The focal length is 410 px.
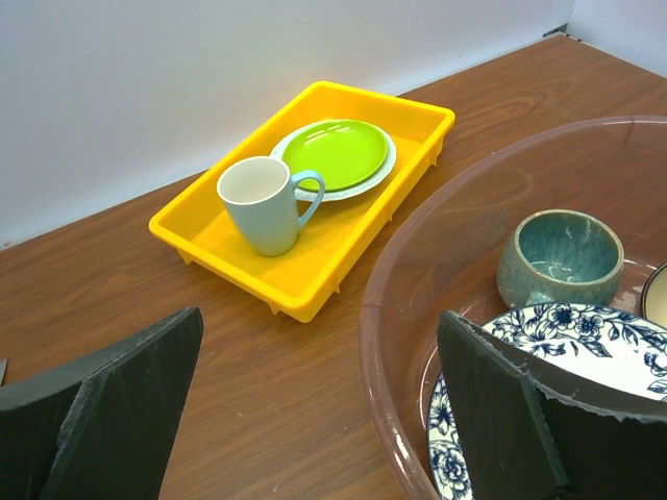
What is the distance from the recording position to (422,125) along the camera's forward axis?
597mm

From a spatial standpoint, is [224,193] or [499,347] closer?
[499,347]

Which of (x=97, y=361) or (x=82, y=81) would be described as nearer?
(x=97, y=361)

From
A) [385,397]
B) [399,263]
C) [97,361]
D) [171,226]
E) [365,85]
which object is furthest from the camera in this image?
[365,85]

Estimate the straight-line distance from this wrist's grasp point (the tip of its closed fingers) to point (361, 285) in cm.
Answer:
32.6

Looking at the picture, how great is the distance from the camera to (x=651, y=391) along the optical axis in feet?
0.956

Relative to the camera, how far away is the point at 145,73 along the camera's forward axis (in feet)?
1.810

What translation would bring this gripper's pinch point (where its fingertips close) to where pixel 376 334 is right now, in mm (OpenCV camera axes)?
(31, 27, 111)

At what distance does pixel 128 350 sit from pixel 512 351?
97mm

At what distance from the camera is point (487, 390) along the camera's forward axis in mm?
99

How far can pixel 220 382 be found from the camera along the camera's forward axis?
416 millimetres

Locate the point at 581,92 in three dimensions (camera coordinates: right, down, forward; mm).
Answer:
(399, -268, 665)

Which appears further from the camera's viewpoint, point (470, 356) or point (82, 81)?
point (82, 81)

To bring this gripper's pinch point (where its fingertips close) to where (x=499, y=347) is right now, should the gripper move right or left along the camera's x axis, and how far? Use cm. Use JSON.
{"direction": "right", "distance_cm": 5.0}

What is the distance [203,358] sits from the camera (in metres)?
0.435

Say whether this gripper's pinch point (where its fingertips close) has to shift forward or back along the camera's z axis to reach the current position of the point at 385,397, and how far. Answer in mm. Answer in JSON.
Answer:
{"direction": "forward", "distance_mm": 88}

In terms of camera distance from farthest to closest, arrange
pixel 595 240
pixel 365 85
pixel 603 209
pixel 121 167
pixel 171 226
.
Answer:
pixel 365 85
pixel 121 167
pixel 171 226
pixel 603 209
pixel 595 240

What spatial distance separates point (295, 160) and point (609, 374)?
438mm

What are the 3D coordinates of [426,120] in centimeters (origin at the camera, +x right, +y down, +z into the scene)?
(12.6, -19.4, 58.9)

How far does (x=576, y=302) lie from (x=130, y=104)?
0.603 meters

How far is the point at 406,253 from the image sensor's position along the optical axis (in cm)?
31.2

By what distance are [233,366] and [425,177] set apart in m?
0.357

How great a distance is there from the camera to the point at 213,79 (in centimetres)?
59.7

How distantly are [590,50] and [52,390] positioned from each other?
3.071ft

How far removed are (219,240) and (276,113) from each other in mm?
219

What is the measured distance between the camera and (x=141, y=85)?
560mm

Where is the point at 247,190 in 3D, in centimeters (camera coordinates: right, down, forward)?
(-10.9, -7.5, 47.9)
